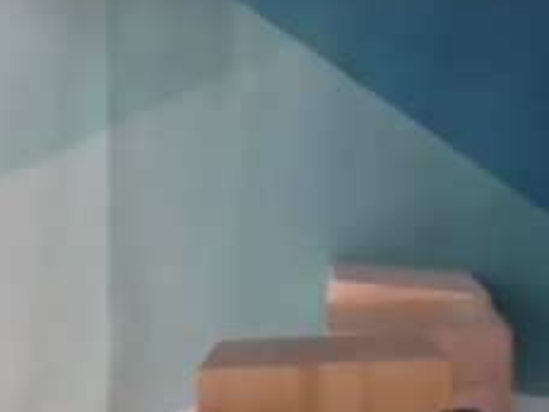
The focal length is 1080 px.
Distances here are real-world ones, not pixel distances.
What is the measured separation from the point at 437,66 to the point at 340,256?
8.9cm

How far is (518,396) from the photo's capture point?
45.4cm

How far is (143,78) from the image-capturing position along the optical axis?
0.453m

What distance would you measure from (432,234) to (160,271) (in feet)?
0.375

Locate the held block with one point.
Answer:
(326, 401)

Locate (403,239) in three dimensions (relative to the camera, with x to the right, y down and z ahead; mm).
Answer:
(54, 14, 452)

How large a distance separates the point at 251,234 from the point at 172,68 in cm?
7.7

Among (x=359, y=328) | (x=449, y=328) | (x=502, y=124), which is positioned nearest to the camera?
(x=449, y=328)

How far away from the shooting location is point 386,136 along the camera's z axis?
1.475 feet

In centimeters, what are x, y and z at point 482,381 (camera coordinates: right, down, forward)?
(6.4, 5.4, 33.4)

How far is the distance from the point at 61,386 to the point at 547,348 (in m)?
0.202

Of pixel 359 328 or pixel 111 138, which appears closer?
pixel 359 328

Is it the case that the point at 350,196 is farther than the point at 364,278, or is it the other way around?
the point at 350,196

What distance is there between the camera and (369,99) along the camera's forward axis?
17.67 inches

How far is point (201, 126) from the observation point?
454 millimetres

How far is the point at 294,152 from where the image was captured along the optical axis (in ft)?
1.484

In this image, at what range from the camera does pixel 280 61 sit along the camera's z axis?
45.0 cm

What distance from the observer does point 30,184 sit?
459mm
